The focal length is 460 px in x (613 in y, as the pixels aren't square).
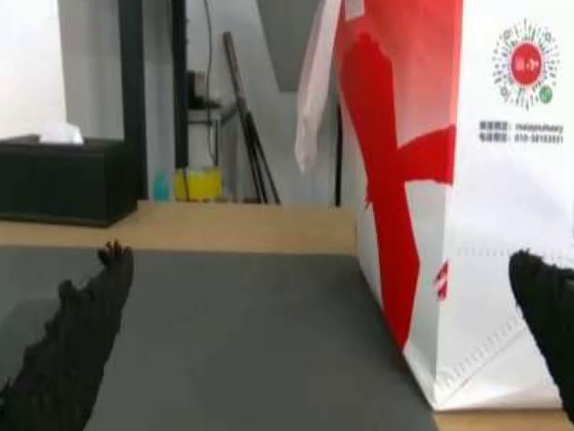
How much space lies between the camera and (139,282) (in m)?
0.541

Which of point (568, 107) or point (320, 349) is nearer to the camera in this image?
point (568, 107)

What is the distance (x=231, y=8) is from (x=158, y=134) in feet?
6.164

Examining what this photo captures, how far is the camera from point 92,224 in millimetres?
713

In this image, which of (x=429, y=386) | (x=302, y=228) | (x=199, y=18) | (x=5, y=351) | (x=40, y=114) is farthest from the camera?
(x=199, y=18)

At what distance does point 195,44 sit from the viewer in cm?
293.8

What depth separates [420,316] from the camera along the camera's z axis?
0.355 m

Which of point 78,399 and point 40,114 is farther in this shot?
point 40,114

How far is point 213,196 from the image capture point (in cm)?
109.8

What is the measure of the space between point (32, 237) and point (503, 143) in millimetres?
631

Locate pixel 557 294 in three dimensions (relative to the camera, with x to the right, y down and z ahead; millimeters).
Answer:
(63, 14, 106)

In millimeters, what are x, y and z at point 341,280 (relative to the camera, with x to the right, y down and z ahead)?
(69, 62, 571)

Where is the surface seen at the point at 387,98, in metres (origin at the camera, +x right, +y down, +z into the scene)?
(0.079, -0.069, 0.366)

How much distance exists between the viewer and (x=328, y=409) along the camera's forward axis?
356 mm

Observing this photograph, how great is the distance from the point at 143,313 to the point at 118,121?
725 mm

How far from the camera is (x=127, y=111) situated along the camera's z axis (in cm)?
100.7

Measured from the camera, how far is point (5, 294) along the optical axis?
1.641 ft

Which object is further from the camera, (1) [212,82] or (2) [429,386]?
(1) [212,82]

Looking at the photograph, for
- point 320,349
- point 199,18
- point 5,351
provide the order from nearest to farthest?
point 5,351 < point 320,349 < point 199,18

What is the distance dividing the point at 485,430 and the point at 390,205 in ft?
0.492

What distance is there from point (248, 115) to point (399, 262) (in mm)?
2550

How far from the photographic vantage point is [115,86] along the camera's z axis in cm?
108.8

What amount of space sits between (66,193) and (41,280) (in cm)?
20.2
